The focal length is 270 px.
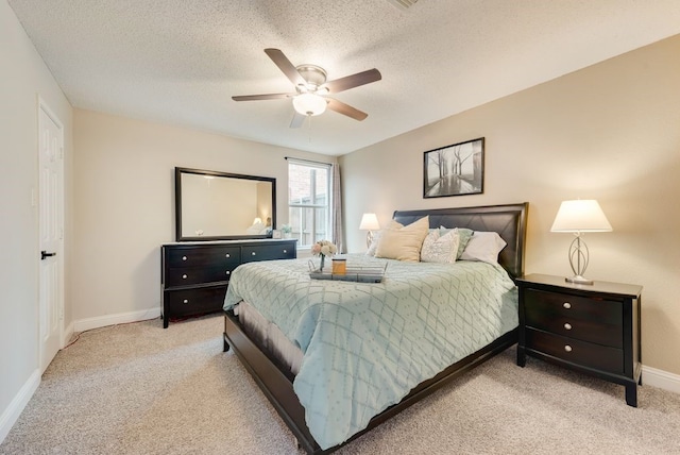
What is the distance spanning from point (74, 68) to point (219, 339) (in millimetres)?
2738

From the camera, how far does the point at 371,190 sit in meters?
4.50

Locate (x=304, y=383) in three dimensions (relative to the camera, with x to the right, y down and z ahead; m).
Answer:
(-0.16, 0.70, 1.23)

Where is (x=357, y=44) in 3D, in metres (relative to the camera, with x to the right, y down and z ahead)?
(0.13, -1.33, 1.98)

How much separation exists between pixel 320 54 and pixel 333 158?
307 cm

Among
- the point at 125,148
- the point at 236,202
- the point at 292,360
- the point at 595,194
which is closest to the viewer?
the point at 292,360

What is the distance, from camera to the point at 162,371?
2184 millimetres

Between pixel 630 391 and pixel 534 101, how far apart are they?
7.95 feet

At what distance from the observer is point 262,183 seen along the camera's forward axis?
4312 millimetres

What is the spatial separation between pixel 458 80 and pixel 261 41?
173 cm

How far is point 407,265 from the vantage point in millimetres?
2463

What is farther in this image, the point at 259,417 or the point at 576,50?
the point at 576,50

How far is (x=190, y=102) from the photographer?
293cm

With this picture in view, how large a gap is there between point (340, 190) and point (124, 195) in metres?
3.18

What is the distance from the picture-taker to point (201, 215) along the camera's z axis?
379cm

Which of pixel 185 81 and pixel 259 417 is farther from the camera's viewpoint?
pixel 185 81

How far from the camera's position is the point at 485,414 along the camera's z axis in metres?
1.69

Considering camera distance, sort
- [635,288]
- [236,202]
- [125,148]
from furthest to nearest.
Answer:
[236,202]
[125,148]
[635,288]

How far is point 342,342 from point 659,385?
2.47m

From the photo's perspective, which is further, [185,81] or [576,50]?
[185,81]

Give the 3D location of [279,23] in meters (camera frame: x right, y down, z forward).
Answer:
(-0.39, -1.33, 1.79)

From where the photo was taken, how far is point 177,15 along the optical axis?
1.73 metres

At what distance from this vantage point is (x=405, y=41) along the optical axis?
1976 millimetres
